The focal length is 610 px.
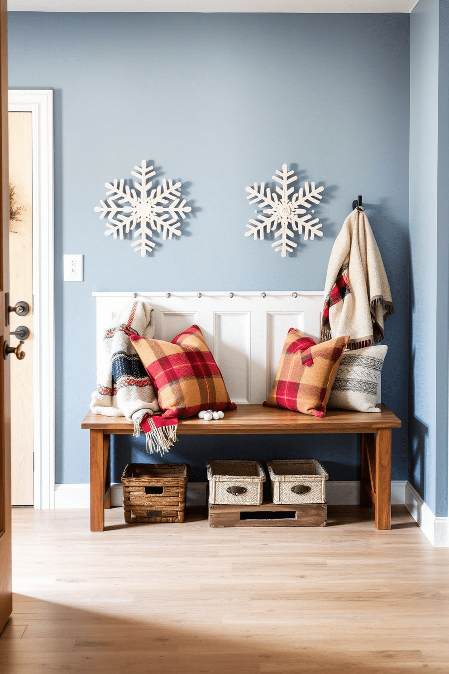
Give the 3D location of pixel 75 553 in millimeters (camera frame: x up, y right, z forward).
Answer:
(-891, -613, 2506)

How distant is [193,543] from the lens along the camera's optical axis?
2590mm

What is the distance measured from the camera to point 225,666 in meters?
1.75

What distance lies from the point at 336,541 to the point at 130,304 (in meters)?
1.44

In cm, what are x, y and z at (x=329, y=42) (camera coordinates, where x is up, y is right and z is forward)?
(143, 51, 296)

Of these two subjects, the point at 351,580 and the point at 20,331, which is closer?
the point at 351,580

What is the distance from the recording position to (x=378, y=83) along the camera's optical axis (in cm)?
298

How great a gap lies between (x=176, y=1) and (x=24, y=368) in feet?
6.20

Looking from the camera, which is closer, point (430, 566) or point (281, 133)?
point (430, 566)

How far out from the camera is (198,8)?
2.89m

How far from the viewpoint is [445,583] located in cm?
225

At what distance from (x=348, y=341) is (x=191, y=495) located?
1.10 meters

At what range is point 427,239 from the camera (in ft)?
8.95

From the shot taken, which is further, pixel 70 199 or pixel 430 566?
pixel 70 199

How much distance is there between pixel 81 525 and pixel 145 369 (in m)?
0.78

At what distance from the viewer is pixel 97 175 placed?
2.99m

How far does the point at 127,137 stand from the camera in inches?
117

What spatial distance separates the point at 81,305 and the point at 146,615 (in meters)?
1.55

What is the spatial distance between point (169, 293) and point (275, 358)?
0.62 meters

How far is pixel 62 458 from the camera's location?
10.1ft

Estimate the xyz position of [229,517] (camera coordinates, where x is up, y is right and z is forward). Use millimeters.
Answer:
(-820, 24, 2766)
